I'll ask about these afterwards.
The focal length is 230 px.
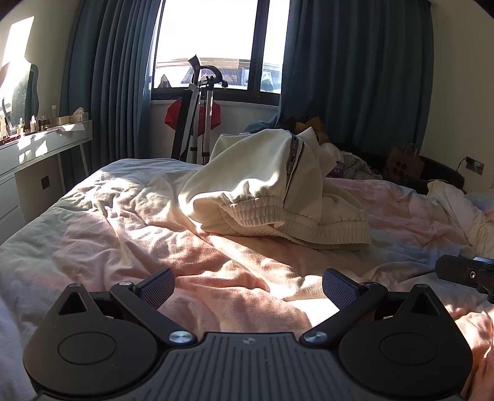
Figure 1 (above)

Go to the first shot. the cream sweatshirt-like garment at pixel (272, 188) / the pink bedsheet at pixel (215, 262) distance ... 0.15m
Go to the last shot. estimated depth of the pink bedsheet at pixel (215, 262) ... 0.35m
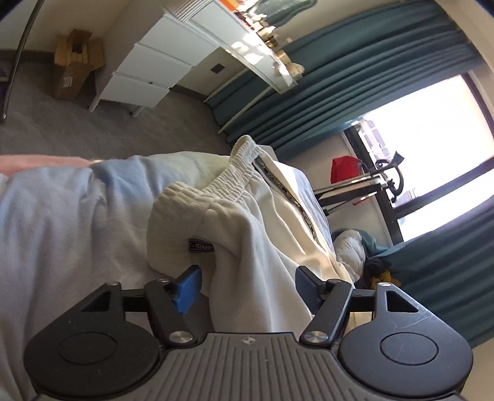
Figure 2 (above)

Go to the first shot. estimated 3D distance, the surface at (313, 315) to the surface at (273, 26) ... 1.97m
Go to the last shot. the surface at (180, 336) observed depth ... 0.06m
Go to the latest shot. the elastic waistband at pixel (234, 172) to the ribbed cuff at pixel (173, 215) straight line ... 0.18m
